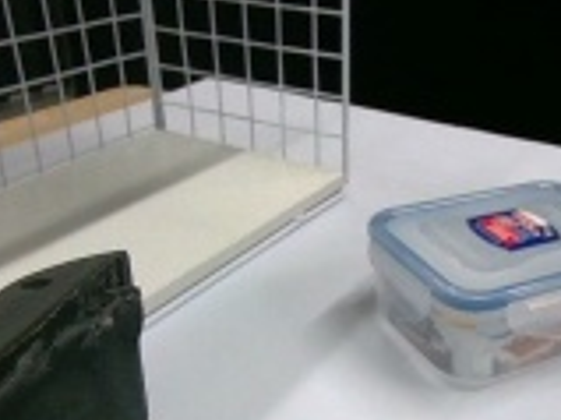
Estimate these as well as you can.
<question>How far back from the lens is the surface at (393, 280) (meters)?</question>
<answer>0.337 m</answer>
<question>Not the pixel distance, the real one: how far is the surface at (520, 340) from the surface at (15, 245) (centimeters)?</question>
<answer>26.0 cm</answer>
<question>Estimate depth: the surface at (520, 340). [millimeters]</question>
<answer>307 mm</answer>
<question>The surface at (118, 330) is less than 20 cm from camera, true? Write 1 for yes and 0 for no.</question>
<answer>1</answer>
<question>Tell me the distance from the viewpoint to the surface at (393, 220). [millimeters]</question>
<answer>353 mm</answer>
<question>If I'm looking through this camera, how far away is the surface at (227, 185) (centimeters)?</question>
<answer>48.8 cm</answer>
